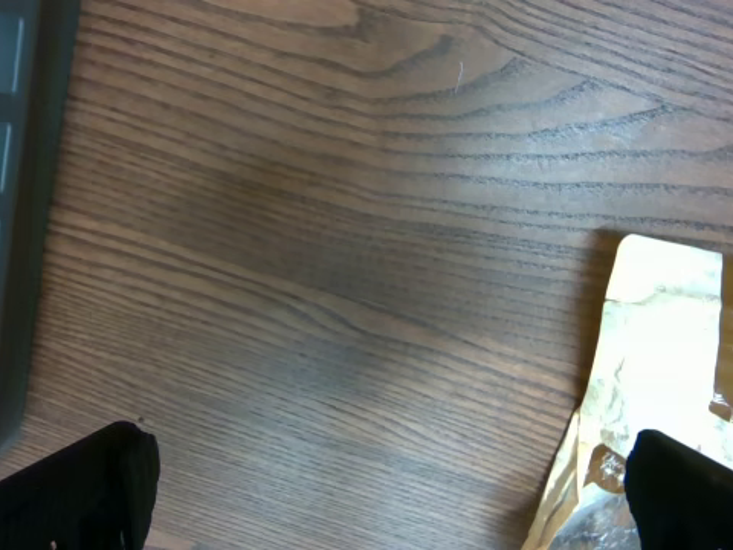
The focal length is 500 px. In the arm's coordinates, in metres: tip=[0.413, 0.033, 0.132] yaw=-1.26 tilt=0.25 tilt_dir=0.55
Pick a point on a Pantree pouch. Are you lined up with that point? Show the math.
Pantree pouch: pixel (732, 359)
Spot straight below the gripper: (403, 285)
Gap right in the picture: about 0.130 m
Gap up in the picture: about -0.018 m
Picture right, in the arm's axes = (cos(yaw), sin(yaw)) = (cos(-1.26), sin(-1.26)) = (0.306, -0.952)
Picture up, in the arm's axes = (-sin(yaw), cos(yaw)) = (0.952, 0.306)
Move = gap right * picture right + gap up * picture up = 0.130 * (0.306, -0.952) + (-0.018) * (0.952, 0.306) = (0.023, -0.129) m
Target = tip + move = (0.413, 0.033) + (0.023, -0.129) = (0.436, -0.096) m
Distance to move = sqrt(0.023^2 + (-0.129)^2) = 0.131 m
Lined up (within 0.02 m)? 0.131 >= 0.02, so no
